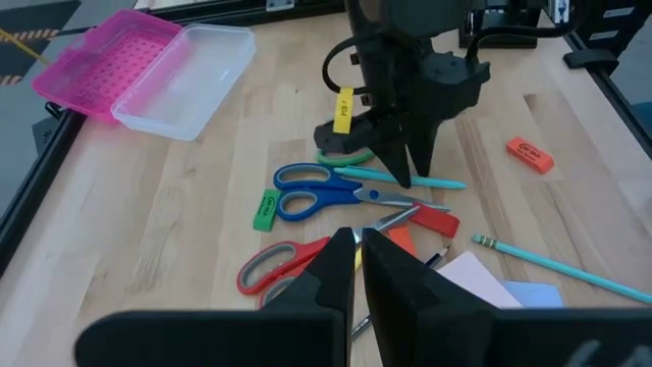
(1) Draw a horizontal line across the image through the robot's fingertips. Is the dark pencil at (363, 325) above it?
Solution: No.
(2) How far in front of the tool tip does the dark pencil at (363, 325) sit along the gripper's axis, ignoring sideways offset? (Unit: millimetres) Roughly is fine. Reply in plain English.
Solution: Around 135 mm forward.
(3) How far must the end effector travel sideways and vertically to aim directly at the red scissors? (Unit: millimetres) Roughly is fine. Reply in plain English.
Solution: 58 mm to the left and 136 mm down, roughly.
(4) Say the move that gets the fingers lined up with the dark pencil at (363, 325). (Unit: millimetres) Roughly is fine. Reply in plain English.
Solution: Jog 20 mm to the right and 159 mm down.
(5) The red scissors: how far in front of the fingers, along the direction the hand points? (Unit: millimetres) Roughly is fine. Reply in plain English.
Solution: Looks like 174 mm.
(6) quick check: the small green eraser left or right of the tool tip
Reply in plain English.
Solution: Hmm, left.
